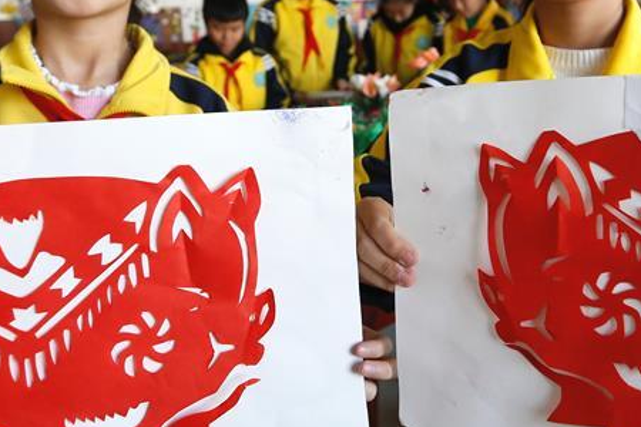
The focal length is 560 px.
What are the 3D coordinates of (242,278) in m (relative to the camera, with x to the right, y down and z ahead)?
(-0.08, 0.06, 0.60)

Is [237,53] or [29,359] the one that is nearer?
[29,359]

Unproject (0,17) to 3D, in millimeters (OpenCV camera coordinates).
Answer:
(-2182, -1370, 3980)

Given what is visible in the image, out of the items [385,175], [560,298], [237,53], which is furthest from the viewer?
[237,53]

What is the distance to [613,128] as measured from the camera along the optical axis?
50 centimetres

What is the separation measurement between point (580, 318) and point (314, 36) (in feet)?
7.42

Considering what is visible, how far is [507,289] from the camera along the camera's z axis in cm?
57

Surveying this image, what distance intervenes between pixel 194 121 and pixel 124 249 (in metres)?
0.14

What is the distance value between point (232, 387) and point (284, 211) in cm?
19

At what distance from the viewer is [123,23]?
0.78m

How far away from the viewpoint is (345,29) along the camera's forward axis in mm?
2673

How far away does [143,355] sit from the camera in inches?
23.5

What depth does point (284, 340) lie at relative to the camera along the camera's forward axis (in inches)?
23.9

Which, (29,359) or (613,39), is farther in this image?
(613,39)

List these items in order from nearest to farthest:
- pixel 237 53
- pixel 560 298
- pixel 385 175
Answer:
pixel 560 298 → pixel 385 175 → pixel 237 53

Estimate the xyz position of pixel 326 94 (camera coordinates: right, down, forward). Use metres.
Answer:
(0.03, -0.44, 2.04)

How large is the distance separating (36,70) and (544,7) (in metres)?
0.68

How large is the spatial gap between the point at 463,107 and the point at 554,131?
3.6 inches

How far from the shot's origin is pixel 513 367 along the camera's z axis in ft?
1.91

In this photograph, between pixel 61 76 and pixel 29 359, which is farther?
pixel 61 76

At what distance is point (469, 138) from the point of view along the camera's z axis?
55 centimetres

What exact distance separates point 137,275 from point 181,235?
0.18 feet

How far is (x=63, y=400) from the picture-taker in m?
0.59
